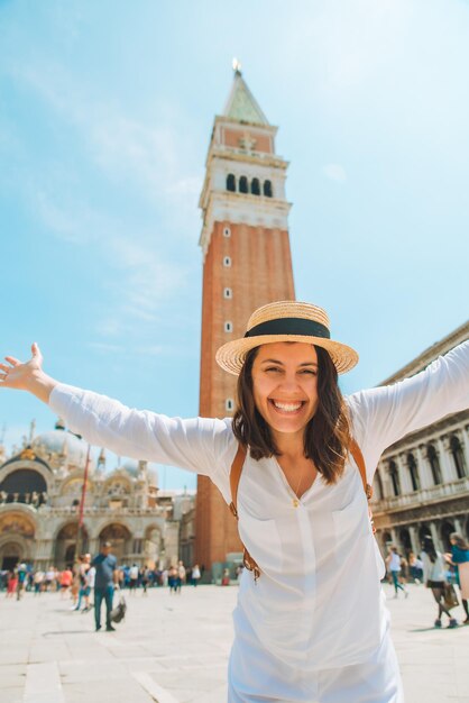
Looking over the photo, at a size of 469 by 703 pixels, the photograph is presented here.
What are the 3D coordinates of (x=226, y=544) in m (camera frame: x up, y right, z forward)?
(-11.68, -0.51, 28.00)

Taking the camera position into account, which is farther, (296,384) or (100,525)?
(100,525)

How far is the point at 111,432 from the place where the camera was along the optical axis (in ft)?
5.56

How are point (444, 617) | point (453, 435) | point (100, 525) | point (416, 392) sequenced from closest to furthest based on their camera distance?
point (416, 392)
point (444, 617)
point (453, 435)
point (100, 525)

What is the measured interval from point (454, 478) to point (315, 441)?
22991mm

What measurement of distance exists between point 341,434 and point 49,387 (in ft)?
3.77

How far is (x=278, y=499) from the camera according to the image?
155 cm

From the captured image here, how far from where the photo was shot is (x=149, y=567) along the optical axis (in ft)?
134

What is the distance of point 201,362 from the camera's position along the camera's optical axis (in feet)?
118

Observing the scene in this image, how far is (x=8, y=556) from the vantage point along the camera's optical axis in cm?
4012

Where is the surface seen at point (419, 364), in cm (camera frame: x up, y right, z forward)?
(-68, 979, 2447)

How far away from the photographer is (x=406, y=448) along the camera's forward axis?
25.3 meters

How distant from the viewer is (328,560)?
1504mm

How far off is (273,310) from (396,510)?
87.1 ft

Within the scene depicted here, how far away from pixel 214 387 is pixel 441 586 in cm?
2408

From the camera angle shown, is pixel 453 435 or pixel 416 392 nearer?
pixel 416 392

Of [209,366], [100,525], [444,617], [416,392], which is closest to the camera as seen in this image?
[416,392]

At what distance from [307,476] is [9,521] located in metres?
45.3

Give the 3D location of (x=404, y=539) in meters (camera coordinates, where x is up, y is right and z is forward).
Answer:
(-10.12, 9.16, 24.84)

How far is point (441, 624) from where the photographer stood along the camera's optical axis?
7141 millimetres

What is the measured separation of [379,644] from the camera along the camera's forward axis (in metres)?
1.49

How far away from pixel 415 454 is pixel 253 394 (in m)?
25.3

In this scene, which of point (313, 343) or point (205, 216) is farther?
point (205, 216)
